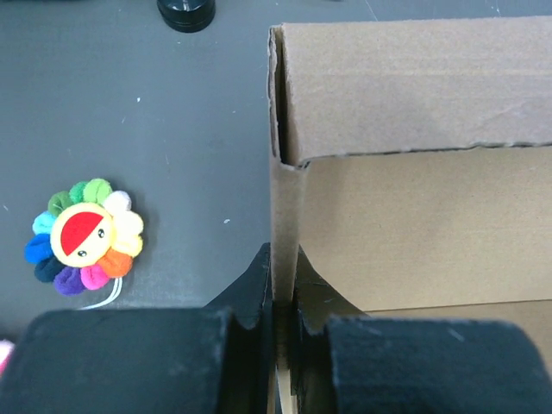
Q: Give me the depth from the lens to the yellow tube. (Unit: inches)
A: Not in the image.
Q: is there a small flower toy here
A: Yes.
